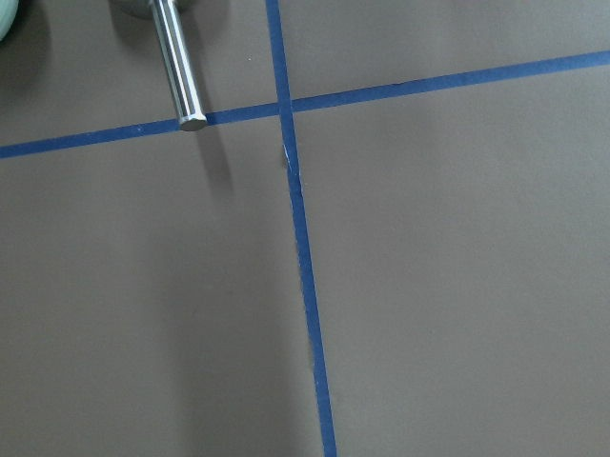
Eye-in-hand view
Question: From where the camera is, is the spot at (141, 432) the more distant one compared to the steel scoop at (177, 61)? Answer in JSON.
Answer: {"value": true}

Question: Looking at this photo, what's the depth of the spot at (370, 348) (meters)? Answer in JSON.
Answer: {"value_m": 0.336}

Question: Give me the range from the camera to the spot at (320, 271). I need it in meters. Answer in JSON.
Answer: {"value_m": 0.339}

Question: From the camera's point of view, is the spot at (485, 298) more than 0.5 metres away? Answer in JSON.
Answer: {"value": false}

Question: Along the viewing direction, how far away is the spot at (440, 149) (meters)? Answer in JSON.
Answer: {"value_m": 0.333}

